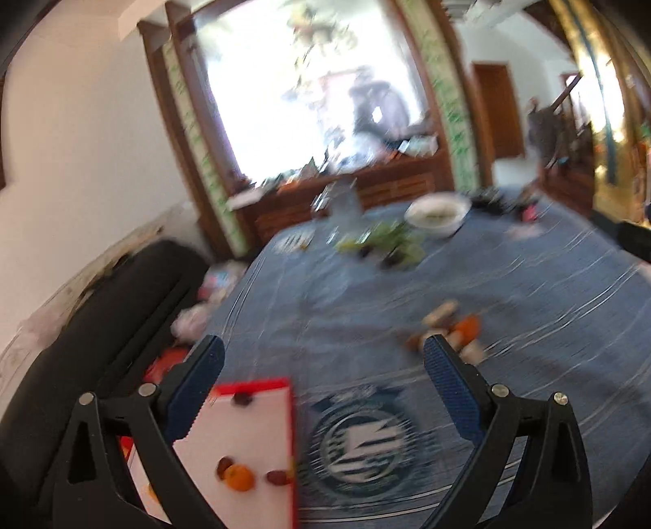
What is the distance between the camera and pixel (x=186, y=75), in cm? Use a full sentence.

The camera sees pixel (x=186, y=75) at a depth of 98.4 cm.

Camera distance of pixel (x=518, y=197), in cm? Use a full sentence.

The distance between the lens and pixel (x=518, y=197) is 45.8 cm.

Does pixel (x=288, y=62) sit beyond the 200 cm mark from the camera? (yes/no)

No.

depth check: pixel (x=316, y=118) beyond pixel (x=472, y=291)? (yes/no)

Yes.

